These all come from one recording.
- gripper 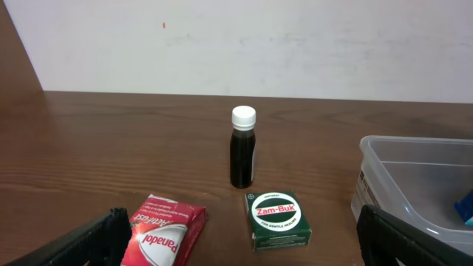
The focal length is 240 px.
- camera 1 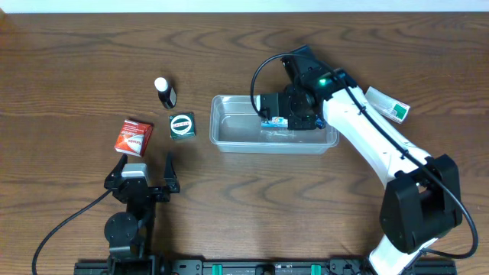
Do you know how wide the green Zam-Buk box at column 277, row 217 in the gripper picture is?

roughly 2.5 inches

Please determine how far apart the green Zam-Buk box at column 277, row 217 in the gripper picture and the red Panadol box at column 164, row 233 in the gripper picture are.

roughly 4.8 inches

